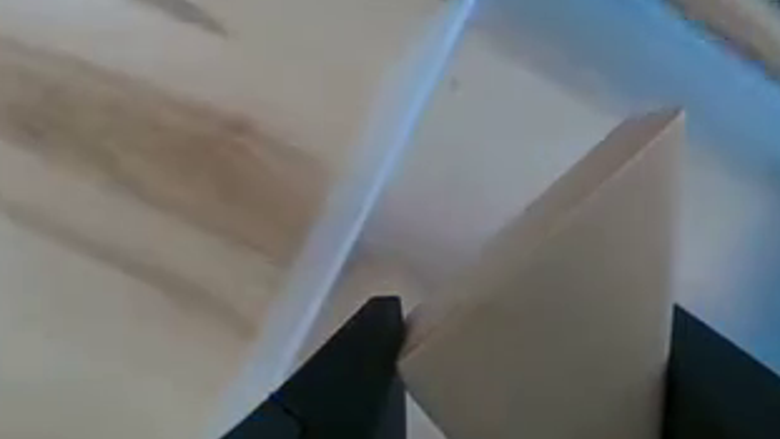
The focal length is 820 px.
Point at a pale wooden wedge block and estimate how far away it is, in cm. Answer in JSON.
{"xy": [535, 354], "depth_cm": 7.9}
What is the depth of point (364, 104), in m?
0.233
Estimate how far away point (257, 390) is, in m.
0.231
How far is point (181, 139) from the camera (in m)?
0.220
